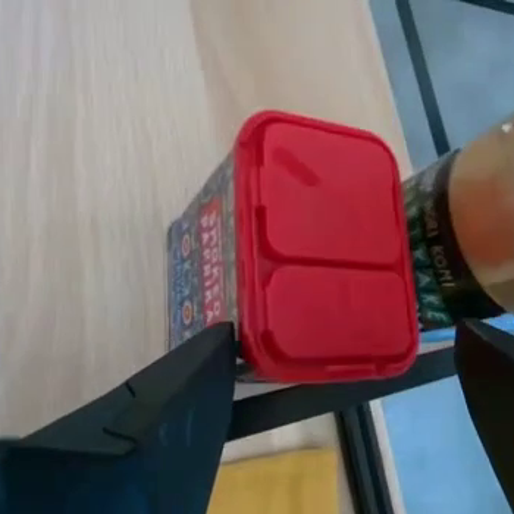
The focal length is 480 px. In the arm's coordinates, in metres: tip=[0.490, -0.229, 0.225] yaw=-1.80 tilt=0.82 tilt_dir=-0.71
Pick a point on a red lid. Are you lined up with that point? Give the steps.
Red lid: at (328, 329)
Going straight down, the gripper lands at: (345, 342)
Offset right in the image ≈ -0.007 m
Offset up in the image ≈ 0.002 m
Image right, in the arm's axes = (cos(yaw), sin(yaw)) = (cos(-1.80), sin(-1.80)) = (-0.227, -0.974)
Image up, in the arm's axes = (-sin(yaw), cos(yaw)) = (0.974, -0.227)
Move = offset right × image right + offset up × image up = -0.007 × (-0.227, -0.974) + 0.002 × (0.974, -0.227) = (0.004, 0.006) m
Goal = tip + move = (0.490, -0.229) + (0.004, 0.006) = (0.494, -0.223) m
Length of the move = √(0.004² + 0.006²) = 0.007 m
Lined up (within 0.02 m)? 0.007 < 0.02, so yes
